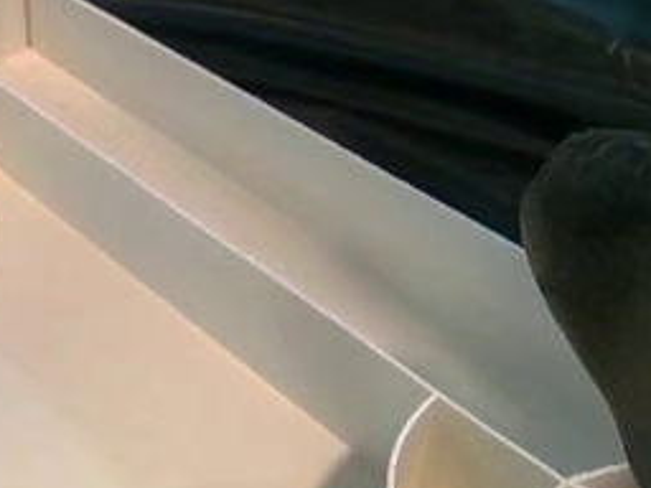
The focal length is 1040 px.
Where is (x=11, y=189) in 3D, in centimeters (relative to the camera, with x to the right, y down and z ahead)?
(-10.1, -1.7, 32.5)

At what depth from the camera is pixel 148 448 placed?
25.1 centimetres

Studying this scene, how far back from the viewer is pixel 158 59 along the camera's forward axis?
33.7 centimetres

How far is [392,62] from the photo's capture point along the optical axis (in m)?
0.437

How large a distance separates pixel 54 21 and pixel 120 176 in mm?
116

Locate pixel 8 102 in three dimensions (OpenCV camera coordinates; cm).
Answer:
(-9.9, -4.4, 31.3)

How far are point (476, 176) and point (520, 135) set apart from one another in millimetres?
42

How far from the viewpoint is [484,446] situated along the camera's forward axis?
0.747 feet

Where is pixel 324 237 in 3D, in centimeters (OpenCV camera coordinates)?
(-0.1, -0.2, 30.7)

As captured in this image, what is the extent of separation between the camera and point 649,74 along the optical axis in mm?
433

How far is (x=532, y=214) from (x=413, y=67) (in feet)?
1.102

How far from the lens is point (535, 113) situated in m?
0.413

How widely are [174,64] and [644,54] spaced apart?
21.3cm

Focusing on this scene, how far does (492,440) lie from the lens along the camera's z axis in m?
0.226

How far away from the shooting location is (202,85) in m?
0.326

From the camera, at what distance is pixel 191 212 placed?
1.043 feet

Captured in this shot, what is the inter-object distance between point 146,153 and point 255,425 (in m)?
0.121
